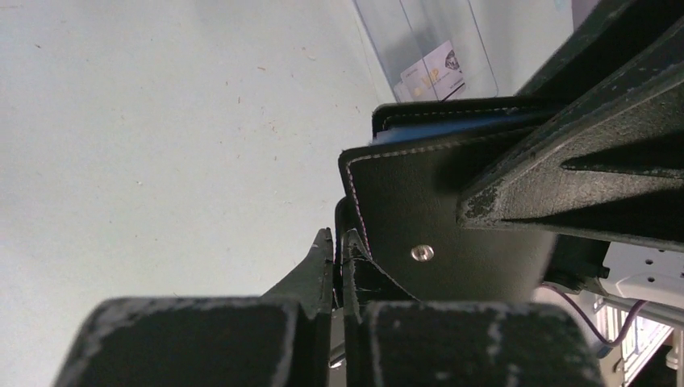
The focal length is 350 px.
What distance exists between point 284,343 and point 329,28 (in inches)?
14.63

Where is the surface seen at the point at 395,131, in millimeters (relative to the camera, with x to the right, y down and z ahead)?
(18, -22, 122)

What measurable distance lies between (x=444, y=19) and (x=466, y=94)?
3.86 inches

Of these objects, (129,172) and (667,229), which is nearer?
(667,229)

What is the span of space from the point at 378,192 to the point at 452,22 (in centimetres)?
40.5

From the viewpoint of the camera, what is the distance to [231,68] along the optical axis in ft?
1.020

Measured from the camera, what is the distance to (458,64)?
0.448m

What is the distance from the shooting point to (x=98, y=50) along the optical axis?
26.1 centimetres

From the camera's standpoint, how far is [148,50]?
27.7 cm

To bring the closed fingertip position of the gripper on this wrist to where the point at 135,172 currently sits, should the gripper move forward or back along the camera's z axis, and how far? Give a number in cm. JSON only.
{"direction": "forward", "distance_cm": 13.2}

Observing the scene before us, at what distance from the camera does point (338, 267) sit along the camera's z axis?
0.104 metres

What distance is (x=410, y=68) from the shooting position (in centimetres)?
41.1

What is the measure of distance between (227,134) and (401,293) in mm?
273

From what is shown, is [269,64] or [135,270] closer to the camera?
[135,270]

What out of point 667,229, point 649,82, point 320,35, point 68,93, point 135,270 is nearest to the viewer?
point 649,82

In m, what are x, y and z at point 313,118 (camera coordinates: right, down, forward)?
(-0.032, -0.077, 0.355)

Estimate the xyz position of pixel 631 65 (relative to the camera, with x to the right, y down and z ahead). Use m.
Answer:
(0.076, -0.034, 0.091)

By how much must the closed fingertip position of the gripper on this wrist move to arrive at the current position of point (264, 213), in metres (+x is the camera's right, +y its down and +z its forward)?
(-0.077, 0.000, 0.190)

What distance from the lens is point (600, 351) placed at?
2.384 feet

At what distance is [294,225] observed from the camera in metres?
0.356

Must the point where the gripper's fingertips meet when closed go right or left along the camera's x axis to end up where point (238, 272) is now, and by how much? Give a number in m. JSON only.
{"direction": "left", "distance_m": 0.100}

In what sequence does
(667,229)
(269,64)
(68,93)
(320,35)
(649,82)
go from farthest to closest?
(320,35) → (269,64) → (68,93) → (667,229) → (649,82)

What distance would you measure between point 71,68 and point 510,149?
303mm

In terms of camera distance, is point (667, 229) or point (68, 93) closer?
point (667, 229)

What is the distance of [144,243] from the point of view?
0.948 feet

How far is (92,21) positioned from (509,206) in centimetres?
31.3

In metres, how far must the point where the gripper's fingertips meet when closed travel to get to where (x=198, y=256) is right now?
0.212
